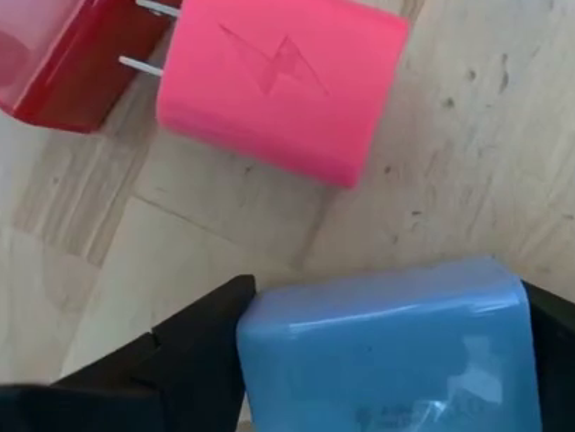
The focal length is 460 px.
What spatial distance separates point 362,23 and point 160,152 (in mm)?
62

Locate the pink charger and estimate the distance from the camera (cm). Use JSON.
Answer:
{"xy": [280, 73], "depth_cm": 7.5}

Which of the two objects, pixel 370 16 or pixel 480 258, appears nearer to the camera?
pixel 370 16

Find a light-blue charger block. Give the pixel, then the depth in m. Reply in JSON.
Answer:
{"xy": [392, 370], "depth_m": 0.079}

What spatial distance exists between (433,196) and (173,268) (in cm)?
6.7

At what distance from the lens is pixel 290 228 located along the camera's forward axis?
0.366 ft

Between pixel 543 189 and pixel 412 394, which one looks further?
pixel 543 189

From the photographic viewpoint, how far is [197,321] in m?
0.080

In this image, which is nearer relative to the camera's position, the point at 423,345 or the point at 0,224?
the point at 423,345

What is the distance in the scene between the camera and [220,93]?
0.077 metres

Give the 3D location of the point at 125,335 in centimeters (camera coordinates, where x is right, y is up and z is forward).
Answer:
(-4.1, -3.1, 12.0)

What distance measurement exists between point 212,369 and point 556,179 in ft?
0.283

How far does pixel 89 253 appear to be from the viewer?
120 millimetres

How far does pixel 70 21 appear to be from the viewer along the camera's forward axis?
8.7cm

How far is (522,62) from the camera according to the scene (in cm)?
10.0

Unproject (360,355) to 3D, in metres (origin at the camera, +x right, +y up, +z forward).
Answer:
(0.013, -0.025, 0.079)

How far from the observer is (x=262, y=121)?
77 millimetres

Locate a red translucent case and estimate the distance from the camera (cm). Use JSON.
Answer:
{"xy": [21, 24], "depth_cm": 8.6}

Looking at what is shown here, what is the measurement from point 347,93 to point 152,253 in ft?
0.225

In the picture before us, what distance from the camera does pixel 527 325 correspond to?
0.248 feet
